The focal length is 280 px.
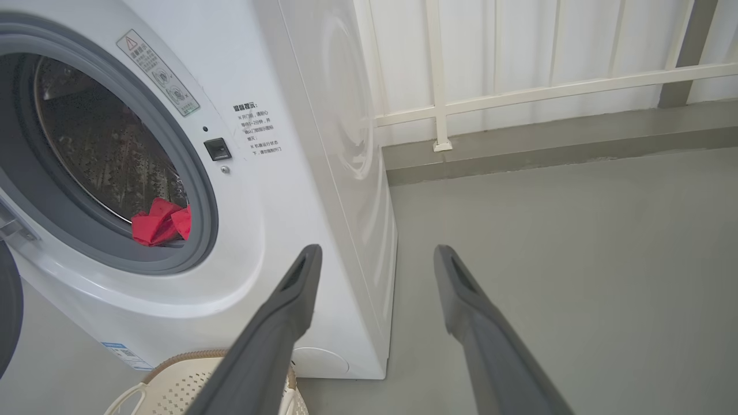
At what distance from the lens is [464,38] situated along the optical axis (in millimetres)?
997

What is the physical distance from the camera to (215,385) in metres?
0.061

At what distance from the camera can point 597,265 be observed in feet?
2.061

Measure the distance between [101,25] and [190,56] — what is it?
99 millimetres

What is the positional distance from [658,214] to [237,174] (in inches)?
38.35

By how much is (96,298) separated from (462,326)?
63.6cm

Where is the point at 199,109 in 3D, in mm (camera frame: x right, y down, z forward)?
(-164, -119, 268)

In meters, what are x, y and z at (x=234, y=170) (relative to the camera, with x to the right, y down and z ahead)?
(-0.145, -0.067, 0.303)

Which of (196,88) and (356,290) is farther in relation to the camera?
(356,290)

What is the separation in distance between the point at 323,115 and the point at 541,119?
3.862 feet

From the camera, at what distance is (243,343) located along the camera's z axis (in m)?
0.070

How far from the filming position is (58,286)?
464mm

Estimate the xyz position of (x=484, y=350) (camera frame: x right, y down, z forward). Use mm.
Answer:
(27, 28, 67)

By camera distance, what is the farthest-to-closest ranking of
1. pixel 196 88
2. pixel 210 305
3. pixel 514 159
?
pixel 514 159
pixel 210 305
pixel 196 88

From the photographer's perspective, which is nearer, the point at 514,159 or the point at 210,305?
the point at 210,305

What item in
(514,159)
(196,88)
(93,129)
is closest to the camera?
(196,88)

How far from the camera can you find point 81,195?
45.6cm

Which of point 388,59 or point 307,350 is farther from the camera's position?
point 388,59

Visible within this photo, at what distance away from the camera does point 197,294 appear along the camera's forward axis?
450mm

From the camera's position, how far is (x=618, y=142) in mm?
937

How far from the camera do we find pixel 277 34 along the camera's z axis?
228 mm

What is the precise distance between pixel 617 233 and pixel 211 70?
88.9 cm

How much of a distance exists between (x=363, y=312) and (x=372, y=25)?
41.58 inches
